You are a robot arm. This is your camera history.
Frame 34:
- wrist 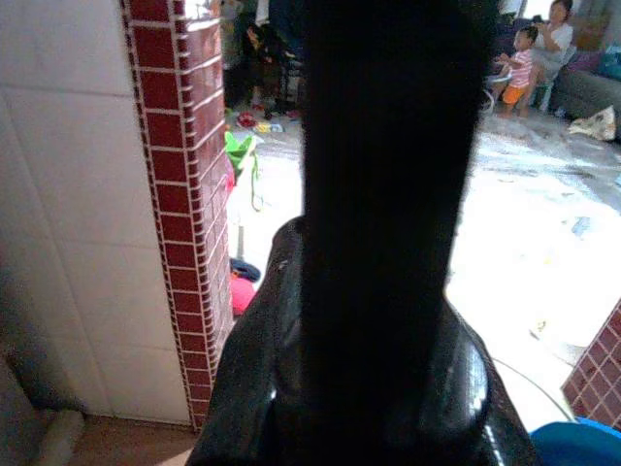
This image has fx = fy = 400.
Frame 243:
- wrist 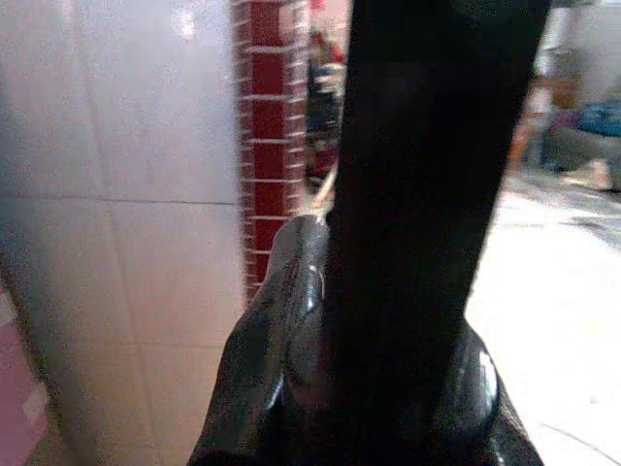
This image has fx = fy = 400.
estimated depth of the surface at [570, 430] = 107.6cm
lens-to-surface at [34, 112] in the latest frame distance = 46.7cm
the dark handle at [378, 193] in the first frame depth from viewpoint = 5.5cm
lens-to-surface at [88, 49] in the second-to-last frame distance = 47.9cm
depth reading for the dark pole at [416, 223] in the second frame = 5.5cm
